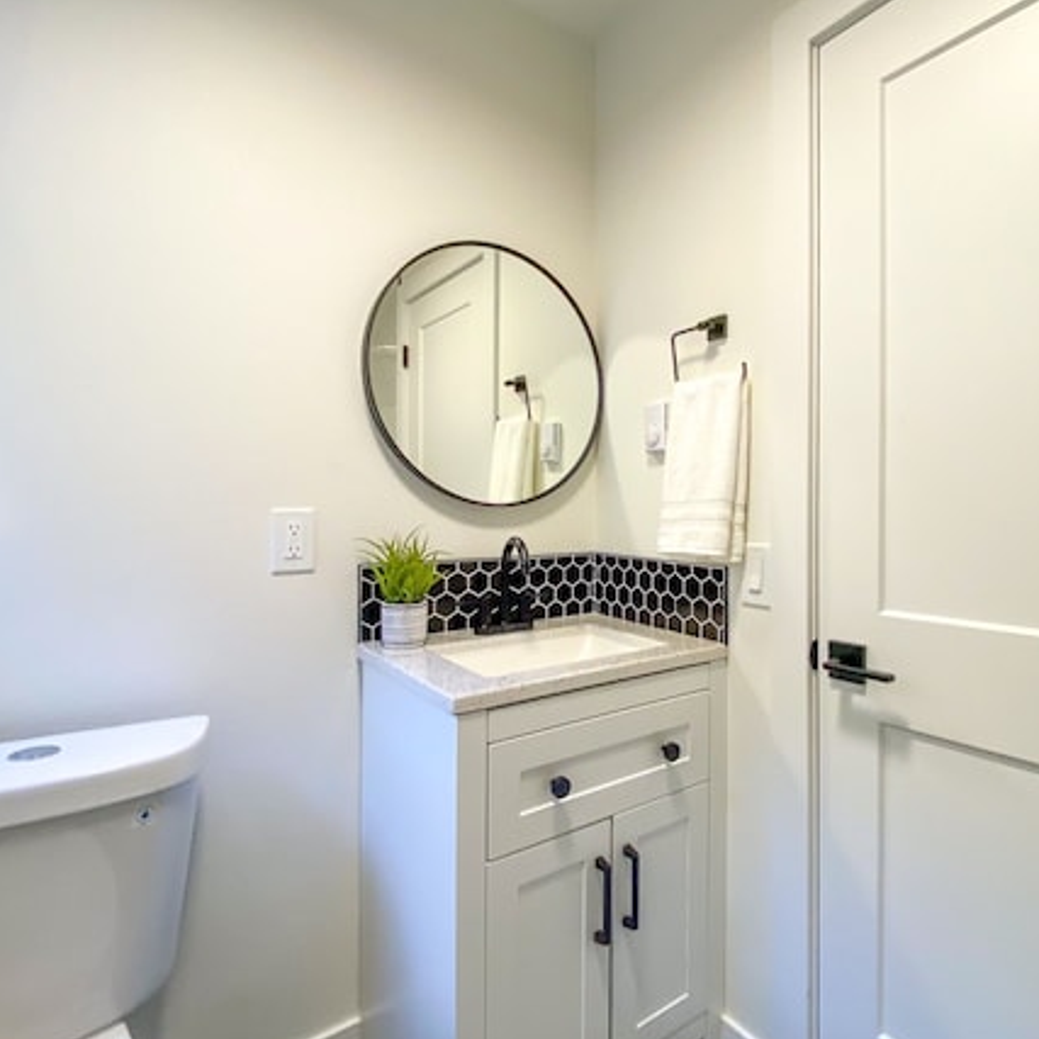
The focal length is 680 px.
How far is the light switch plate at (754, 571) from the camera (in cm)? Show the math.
Endpoints: (756, 542), (755, 608)
Physical size ≈ 13.9 cm
Size in pixels = √((756 − 755)² + (608 − 542)²) = 66 px
Depth = focal length × physical size ÷ size in pixels = 680 × 13.9 ÷ 66 = 143.2 cm
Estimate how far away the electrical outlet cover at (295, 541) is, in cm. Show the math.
Endpoints: (292, 507), (292, 575)
Physical size ≈ 13.9 cm
Size in pixels = 575 − 507 = 68 px
Depth = focal length × physical size ÷ size in pixels = 680 × 13.9 ÷ 68 = 139.0 cm
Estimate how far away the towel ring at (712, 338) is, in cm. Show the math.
Endpoints: (670, 365), (728, 315)
Physical size ≈ 16.9 cm
Size in pixels = √((728 − 670)² + (365 − 315)²) = 77 px
Depth = focal length × physical size ÷ size in pixels = 680 × 16.9 ÷ 77 = 149.2 cm
